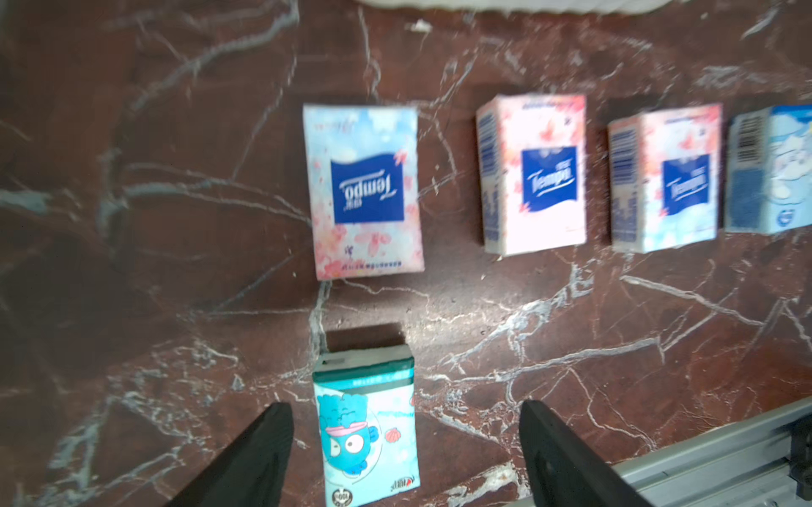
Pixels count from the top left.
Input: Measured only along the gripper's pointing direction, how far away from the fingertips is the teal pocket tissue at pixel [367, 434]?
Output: Approx. 2.9 cm.
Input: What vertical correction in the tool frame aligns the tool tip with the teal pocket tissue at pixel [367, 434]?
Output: Down by 5.8 cm.
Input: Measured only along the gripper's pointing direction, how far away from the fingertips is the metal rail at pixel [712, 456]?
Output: Approx. 7.7 cm.
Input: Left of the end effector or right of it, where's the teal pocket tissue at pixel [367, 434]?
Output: Left.
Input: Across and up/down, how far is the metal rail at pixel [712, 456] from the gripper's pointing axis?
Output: Right by 25.6 cm; down by 16.1 cm.
